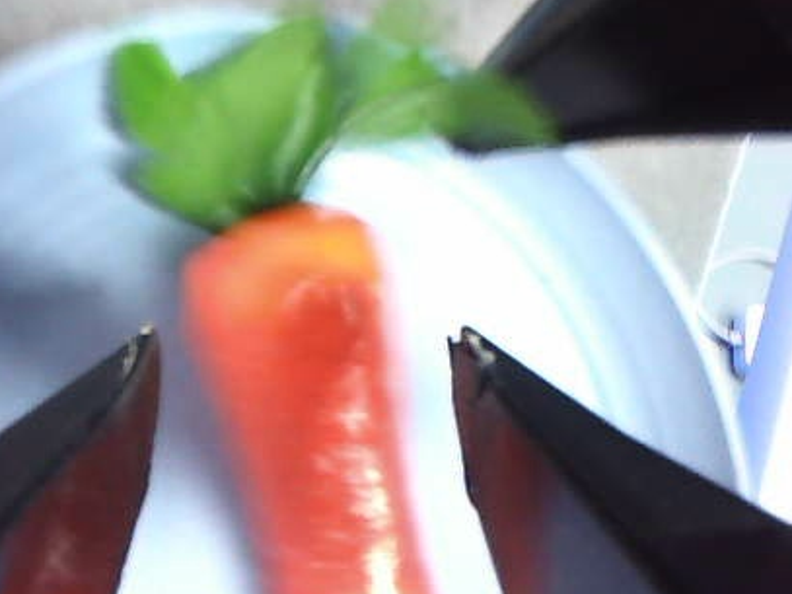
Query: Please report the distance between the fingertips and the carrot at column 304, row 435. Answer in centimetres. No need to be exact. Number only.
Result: 2
